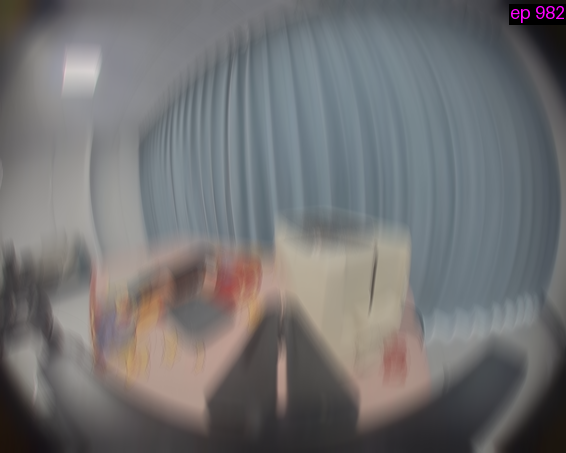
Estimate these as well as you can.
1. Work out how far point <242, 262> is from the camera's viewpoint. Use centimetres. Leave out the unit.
52.6
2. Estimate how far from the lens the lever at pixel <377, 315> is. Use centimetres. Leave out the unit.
12.2
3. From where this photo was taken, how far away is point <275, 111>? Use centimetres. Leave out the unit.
96.6
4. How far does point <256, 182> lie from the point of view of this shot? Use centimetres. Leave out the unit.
115.6
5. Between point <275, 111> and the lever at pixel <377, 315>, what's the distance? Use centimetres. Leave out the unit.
127.1
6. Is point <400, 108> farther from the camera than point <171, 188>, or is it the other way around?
point <171, 188>
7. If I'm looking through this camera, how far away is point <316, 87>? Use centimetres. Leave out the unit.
80.1
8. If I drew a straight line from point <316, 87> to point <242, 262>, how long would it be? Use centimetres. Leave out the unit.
117.1
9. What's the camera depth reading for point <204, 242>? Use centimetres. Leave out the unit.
163.1
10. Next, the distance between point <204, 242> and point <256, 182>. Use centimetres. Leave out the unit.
99.5
